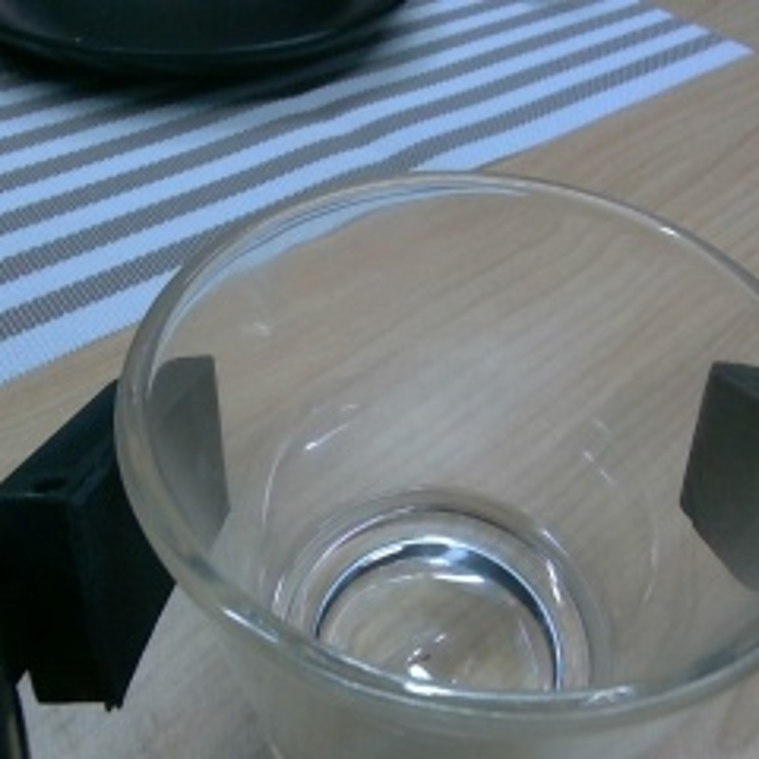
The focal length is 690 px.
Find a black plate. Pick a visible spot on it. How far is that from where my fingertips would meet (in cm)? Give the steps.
Where the fingertips would meet: at (454, 419), depth ≈ 11.2 cm
Black plate: at (143, 52), depth ≈ 24.7 cm
Ahead = object depth − fingertip depth = 24.7 − 11.2 = 13.5 cm
Right of the fingertips ≈ -9.9 cm
Down from the fingertips ≈ -12.5 cm
Straight-line distance = √(ahead² + right² + down²) = √(13.5² + (-9.9)² + (-12.5)²) = 20.9 cm
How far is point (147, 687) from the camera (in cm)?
13.3
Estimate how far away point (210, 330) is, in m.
0.090
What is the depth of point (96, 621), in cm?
7.0
